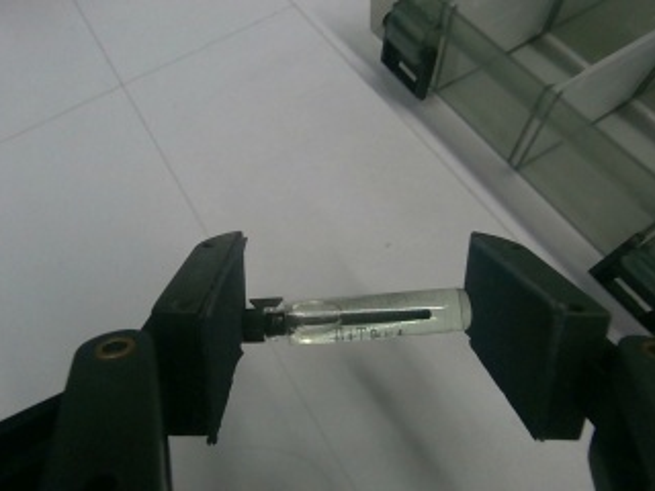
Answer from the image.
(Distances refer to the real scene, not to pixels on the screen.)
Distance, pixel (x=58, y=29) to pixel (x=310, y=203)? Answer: 16.7 centimetres
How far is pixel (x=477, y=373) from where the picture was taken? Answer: 14.0 centimetres
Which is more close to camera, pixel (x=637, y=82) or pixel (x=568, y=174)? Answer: pixel (x=568, y=174)
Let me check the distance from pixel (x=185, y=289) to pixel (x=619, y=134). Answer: 17.8 centimetres
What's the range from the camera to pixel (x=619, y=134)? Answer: 17.5 centimetres
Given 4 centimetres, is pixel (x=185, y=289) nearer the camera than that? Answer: no
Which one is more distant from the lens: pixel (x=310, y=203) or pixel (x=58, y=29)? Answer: pixel (x=58, y=29)
